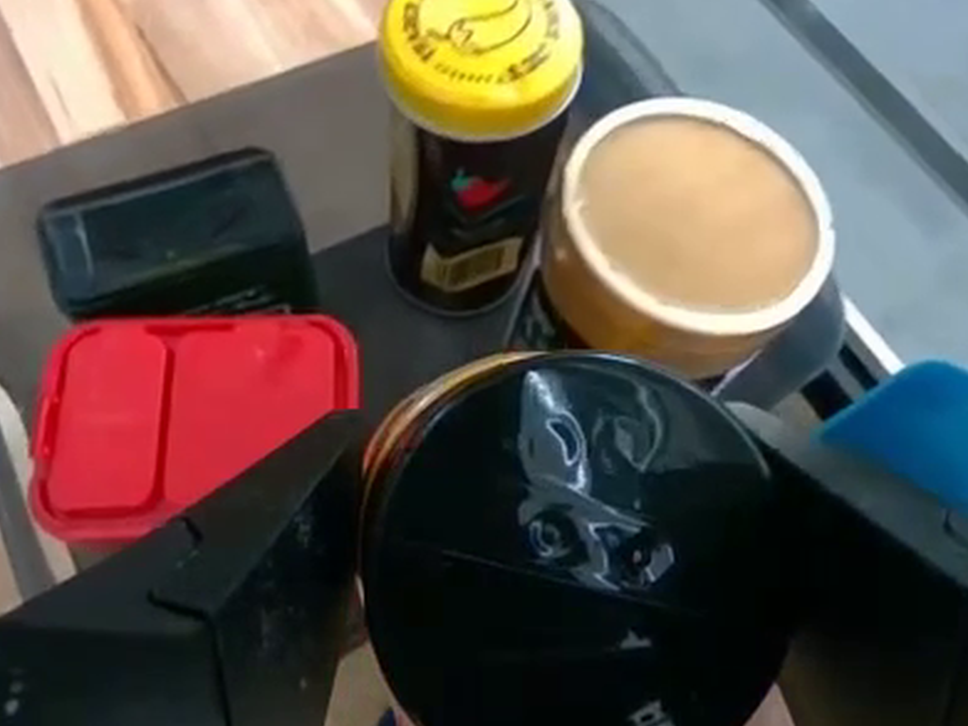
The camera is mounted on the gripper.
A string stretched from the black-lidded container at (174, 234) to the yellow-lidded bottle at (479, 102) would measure 0.076 meters.
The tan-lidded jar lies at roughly 0.166 meters from the camera.
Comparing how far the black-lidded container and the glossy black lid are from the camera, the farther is the black-lidded container.
